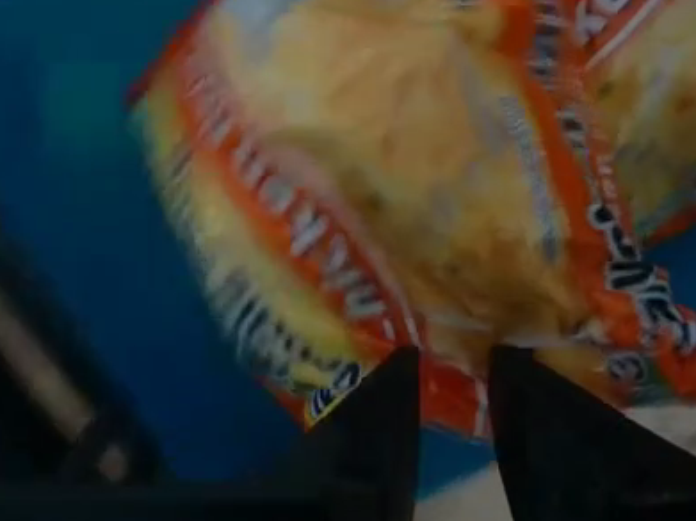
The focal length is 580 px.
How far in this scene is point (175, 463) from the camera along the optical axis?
21.7 centimetres

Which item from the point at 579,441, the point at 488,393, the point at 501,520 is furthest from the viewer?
the point at 501,520

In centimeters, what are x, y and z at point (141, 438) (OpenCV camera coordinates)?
(-7.5, 6.6, 21.9)

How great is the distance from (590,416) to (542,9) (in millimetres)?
74

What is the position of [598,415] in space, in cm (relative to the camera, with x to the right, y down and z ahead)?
(3.2, 2.0, 7.1)

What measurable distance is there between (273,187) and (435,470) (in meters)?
0.118

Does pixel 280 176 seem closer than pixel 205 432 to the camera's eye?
Yes

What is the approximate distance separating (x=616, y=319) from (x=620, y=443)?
0.129ft

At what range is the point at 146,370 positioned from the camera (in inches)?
8.37

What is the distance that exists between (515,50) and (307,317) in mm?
65

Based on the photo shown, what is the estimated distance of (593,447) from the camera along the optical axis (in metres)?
0.063

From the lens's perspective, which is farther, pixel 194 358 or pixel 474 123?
pixel 194 358

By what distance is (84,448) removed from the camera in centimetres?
22.7

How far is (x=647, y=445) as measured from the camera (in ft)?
0.205

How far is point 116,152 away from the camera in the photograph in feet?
0.653

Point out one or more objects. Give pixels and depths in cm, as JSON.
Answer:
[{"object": "small teal bin", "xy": [47, 180], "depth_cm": 20.8}]

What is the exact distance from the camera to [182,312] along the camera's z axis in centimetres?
20.4

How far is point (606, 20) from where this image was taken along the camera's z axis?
0.355 feet
